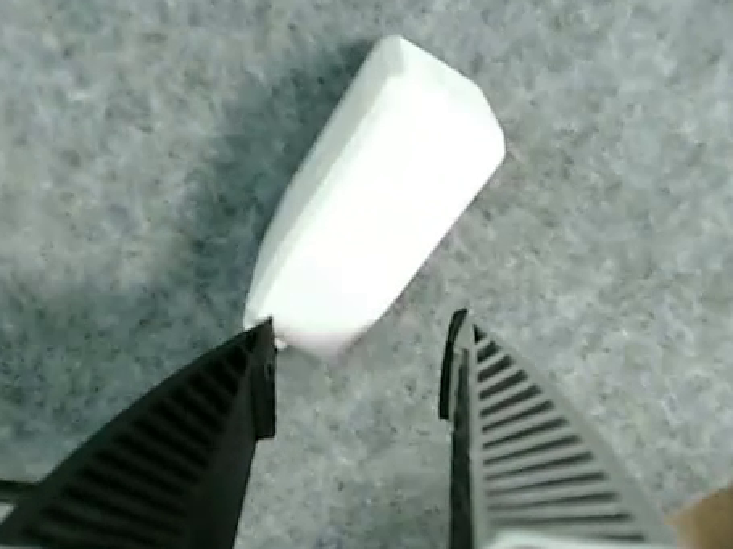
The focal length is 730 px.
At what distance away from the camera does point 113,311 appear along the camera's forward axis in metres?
0.143

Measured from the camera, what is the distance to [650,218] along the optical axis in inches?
5.49

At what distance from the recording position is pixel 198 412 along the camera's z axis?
0.105 meters

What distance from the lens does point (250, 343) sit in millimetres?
122

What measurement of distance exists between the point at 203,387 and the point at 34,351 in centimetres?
5.8

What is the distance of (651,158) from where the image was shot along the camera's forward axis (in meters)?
0.134

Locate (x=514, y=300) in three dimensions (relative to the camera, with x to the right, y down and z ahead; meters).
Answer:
(0.029, 0.005, 0.147)

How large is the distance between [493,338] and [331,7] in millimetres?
61

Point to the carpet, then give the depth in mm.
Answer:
(44,95), 122 mm

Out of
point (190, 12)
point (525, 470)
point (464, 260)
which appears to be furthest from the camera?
point (464, 260)

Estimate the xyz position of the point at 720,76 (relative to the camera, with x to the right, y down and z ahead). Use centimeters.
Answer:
(6.0, -3.4, 12.8)

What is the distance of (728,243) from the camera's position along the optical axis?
5.57 inches

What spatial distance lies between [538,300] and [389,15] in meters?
0.063

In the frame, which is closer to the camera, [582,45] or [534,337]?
[582,45]

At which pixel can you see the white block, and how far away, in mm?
(371, 200), 115 mm

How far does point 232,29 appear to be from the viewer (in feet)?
0.391

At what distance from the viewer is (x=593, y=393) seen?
0.514 feet

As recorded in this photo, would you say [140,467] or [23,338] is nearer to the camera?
[140,467]
